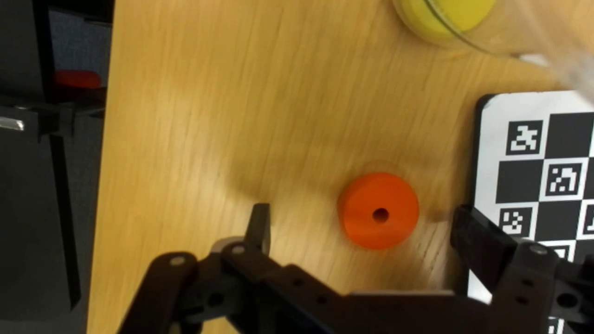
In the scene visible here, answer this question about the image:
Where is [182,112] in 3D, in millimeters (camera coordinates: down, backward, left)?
(-26, -152, 52)

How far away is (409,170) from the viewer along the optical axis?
0.530 ft

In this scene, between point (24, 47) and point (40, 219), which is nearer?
point (24, 47)

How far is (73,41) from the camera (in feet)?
2.75

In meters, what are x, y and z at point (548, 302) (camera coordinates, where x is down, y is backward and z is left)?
(0.033, -0.085, -0.062)

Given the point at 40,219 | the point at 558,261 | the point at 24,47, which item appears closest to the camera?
the point at 558,261

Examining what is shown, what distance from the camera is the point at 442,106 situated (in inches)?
6.02

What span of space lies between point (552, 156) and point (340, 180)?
0.09 meters

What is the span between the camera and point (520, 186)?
0.15 metres

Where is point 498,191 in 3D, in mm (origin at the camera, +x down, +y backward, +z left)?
(10, -155, -91)

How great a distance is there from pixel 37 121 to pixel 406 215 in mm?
202

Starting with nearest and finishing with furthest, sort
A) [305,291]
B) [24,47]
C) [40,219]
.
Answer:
[305,291]
[24,47]
[40,219]

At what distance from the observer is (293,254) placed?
0.17 meters

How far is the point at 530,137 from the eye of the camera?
0.491ft

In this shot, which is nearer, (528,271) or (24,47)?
(528,271)

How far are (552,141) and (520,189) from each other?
0.080 feet

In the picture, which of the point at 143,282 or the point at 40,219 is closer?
the point at 143,282

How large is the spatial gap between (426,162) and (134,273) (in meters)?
0.16

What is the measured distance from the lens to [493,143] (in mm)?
150

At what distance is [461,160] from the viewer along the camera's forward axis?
6.31 inches

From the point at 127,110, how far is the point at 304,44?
0.08m

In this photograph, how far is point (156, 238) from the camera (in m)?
0.17

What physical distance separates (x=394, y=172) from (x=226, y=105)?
0.08 m
